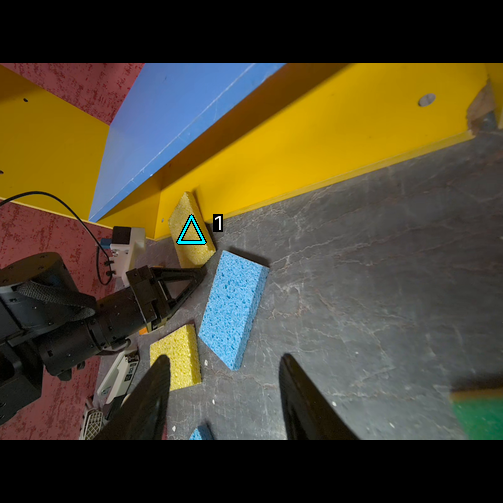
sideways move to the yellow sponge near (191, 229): 2.0in left
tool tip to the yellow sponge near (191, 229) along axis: 10.4in
